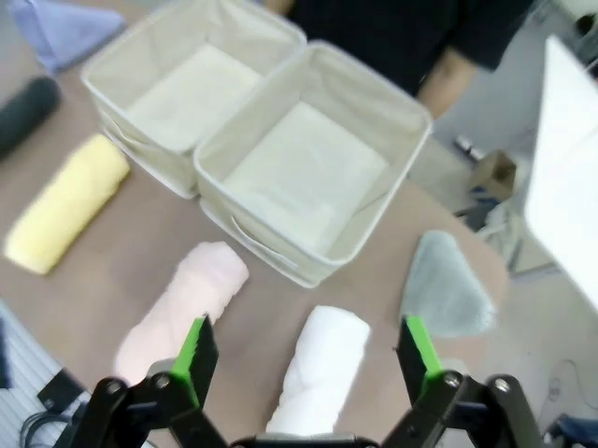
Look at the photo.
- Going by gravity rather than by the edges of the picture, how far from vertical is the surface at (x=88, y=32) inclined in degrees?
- 21°
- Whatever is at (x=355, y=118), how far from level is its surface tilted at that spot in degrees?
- 87°
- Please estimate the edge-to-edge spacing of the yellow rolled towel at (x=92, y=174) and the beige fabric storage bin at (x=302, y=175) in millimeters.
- 117 mm
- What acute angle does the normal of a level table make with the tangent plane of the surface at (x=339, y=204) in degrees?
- 89°
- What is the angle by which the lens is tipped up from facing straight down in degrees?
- 22°
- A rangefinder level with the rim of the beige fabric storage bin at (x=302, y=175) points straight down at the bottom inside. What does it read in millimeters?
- 139 mm
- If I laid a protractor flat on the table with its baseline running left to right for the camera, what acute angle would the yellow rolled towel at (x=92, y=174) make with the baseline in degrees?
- 55°
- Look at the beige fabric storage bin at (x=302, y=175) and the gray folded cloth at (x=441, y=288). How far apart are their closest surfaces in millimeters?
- 110 mm
